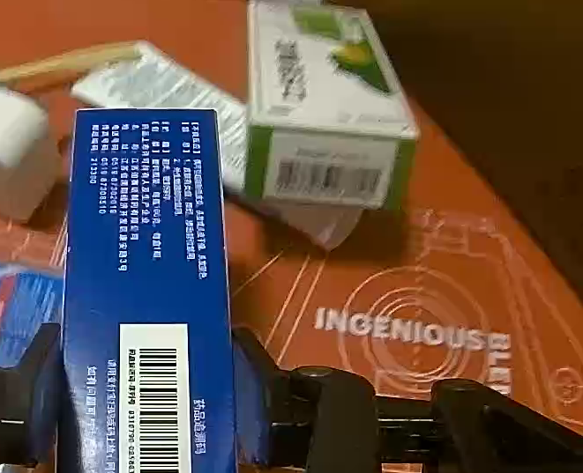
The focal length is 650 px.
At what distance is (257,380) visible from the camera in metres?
0.107

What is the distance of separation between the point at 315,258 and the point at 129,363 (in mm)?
137

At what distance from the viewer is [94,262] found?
5.21 inches

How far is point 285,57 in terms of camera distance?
0.238 m

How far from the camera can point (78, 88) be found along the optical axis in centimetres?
27.5

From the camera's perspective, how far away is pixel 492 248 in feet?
0.879

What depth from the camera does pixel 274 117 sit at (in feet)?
0.666

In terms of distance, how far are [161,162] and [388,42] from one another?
0.184 meters

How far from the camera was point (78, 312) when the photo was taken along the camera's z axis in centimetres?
12.6

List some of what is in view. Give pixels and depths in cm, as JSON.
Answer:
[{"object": "green carton", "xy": [325, 114], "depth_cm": 20.8}, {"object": "big brown box", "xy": [545, 140], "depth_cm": 24.2}]

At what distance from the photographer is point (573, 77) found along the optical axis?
0.705ft

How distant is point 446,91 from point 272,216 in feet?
0.316

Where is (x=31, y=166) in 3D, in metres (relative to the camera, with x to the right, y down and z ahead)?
(-0.091, -0.024, 0.218)

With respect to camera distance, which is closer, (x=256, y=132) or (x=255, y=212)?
(x=256, y=132)

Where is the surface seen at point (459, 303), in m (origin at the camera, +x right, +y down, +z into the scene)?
(0.066, 0.026, 0.253)

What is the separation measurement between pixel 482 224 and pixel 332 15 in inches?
4.38

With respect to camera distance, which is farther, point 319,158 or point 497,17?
point 497,17

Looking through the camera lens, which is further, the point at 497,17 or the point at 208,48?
the point at 208,48
